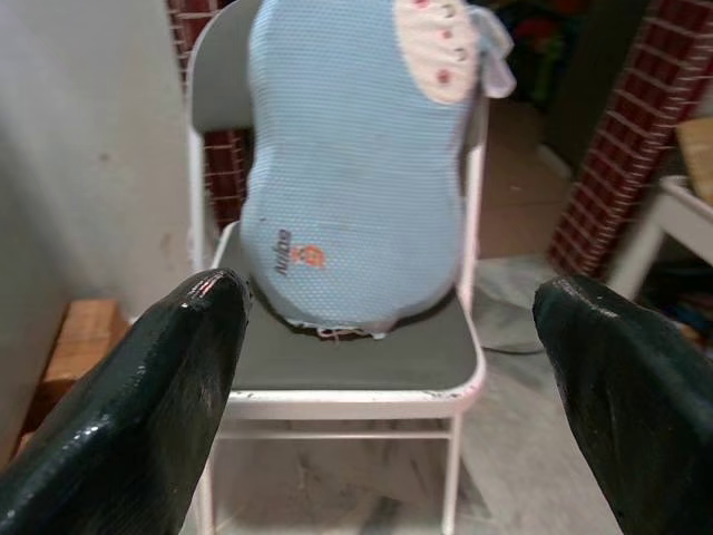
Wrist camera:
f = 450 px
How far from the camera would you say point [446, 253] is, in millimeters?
~599 mm
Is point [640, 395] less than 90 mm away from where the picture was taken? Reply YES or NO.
YES
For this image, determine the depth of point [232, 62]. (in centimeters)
~62.2 cm
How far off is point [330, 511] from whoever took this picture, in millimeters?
~809 mm
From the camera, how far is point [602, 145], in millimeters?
~1086 mm
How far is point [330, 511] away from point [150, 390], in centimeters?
~86.4 cm
